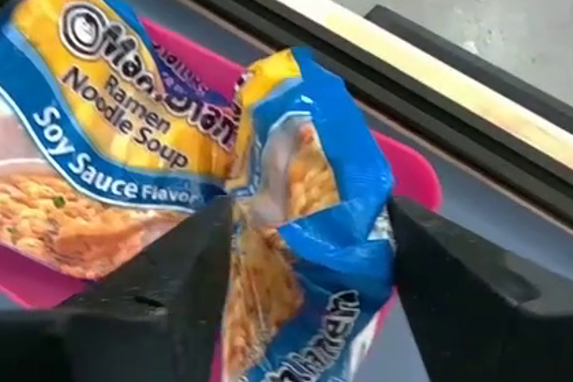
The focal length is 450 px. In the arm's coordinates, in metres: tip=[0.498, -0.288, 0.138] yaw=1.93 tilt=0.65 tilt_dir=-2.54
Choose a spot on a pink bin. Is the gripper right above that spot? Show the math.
Pink bin: pixel (36, 287)
Where the gripper would land: (321, 222)
Gap right in the image ≈ -0.129 m
Gap up in the image ≈ -0.019 m
Image right, in the arm's axes = (cos(yaw), sin(yaw)) = (cos(1.93), sin(1.93)) = (-0.352, 0.936)
Image up, in the arm's axes = (-sin(yaw), cos(yaw)) = (-0.936, -0.352)
Move = gap right · image right + gap up · image up = -0.129 · (-0.352, 0.936) + (-0.019) · (-0.936, -0.352) = (0.063, -0.114) m
Goal = tip + move = (0.498, -0.288) + (0.063, -0.114) = (0.561, -0.402) m
Distance to move = √(0.063² + (-0.114)²) = 0.130 m
Lined up (within 0.02 m)? 0.130 ≥ 0.02, so no
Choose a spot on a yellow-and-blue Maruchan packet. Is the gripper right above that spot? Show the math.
Yellow-and-blue Maruchan packet: pixel (59, 146)
Where the gripper would land: (321, 222)
Gap right in the image ≈ -0.111 m
Gap up in the image ≈ 0.037 m
Image right, in the arm's axes = (cos(yaw), sin(yaw)) = (cos(1.93), sin(1.93)) = (-0.352, 0.936)
Image up, in the arm's axes = (-sin(yaw), cos(yaw)) = (-0.936, -0.352)
Move = gap right · image right + gap up · image up = -0.111 · (-0.352, 0.936) + 0.037 · (-0.936, -0.352) = (0.004, -0.117) m
Goal = tip + move = (0.498, -0.288) + (0.004, -0.117) = (0.502, -0.405) m
Distance to move = √(0.004² + (-0.117)²) = 0.117 m
Lined up (within 0.02 m)? 0.117 ≥ 0.02, so no
